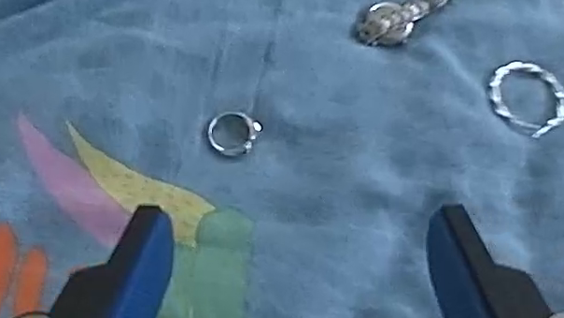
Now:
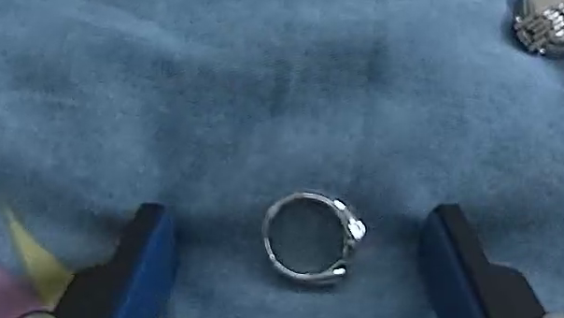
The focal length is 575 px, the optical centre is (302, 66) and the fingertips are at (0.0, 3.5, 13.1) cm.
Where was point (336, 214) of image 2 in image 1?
[245, 121]
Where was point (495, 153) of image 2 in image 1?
[335, 95]
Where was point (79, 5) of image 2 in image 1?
[113, 29]
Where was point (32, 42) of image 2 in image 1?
[89, 47]
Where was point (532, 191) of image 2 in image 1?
[355, 114]
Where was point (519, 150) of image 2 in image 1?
[351, 93]
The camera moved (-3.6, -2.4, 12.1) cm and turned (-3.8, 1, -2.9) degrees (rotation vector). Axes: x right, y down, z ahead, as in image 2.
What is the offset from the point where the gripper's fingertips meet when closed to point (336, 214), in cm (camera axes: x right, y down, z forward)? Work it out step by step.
Match in image 1: (245, 121)
Lens distortion: small
Without the rotation = (245, 121) rotated by (3.8, -1, 2.9) degrees = (233, 80)
Disparity in y = 80 - 214 = -134 px
Pixels from centre = 80 - 66 = 14 px
Depth = (focal length * move down - pixels from centre * move ahead) / disparity = (575 * (-2.4) - 14 * 12.1) / (-134) = (-1380 - 169.4) / (-134) = -1549.4 / (-134) = 11.6 cm
Right of the camera = (x - centre x) * depth / focal length = (336 - 302) * 11.6 / 575 = 0.7 cm
Down from the camera = (y - centre y) * depth / focal length = (214 - 66) * 11.6 / 575 = 3.0 cm
Offset = (right, down, depth) - fingertips = (0.7, 3.0, 11.6) - (0.0, 3.5, 13.1) = (0.7, -0.5, -1.5) cm
Between the fingers? yes
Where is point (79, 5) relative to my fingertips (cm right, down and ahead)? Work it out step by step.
Match in image 1: (113, 29)
Lens distortion: too large to triangulate
Estimated depth ~ 13.5 cm
Right of the camera ~ -5.5 cm
Down from the camera ~ -1.5 cm
Offset = (right, down, depth) - fingertips = (-5.5, -1.5, 13.5) - (0.0, 3.5, 13.1) = (-5.5, -5.0, 0.4) cm
Between the fingers? no
